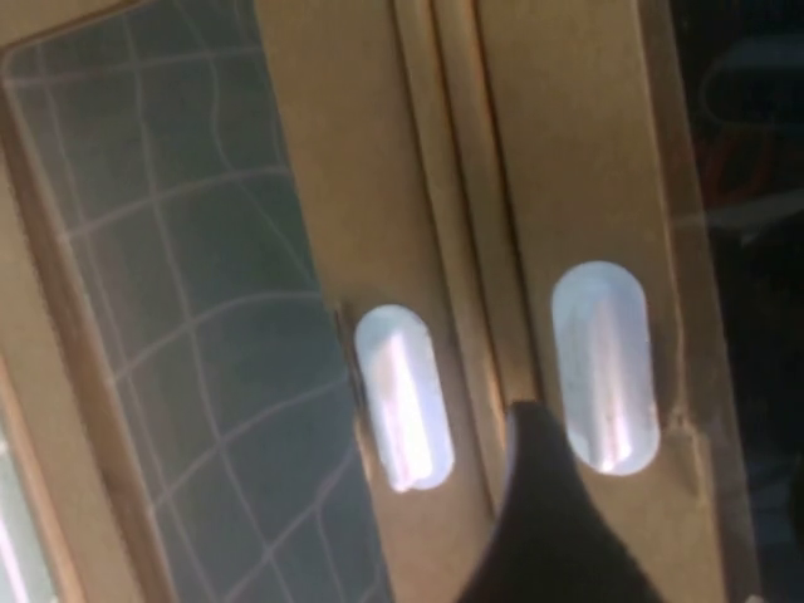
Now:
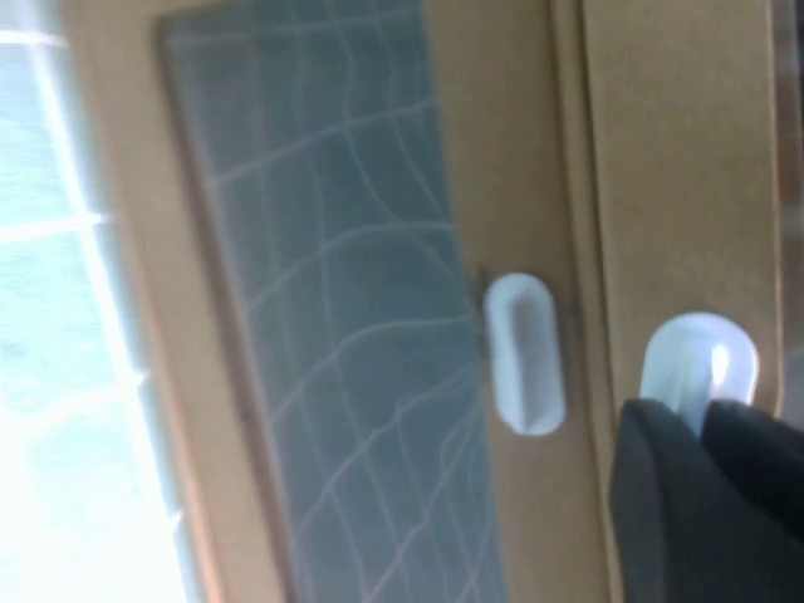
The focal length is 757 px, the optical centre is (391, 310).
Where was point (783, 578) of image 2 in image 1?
on the gripper
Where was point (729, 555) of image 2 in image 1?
on the gripper
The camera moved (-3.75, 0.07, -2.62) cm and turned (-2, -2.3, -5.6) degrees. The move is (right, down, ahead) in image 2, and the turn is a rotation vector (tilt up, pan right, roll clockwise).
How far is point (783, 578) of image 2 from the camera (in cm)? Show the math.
In image 1: it moves with the camera, so can't triangulate
Depth by eye ≈ 4.6 cm
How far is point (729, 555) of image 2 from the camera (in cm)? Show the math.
In image 1: it moves with the camera, so can't triangulate
Depth by eye ≈ 4.5 cm
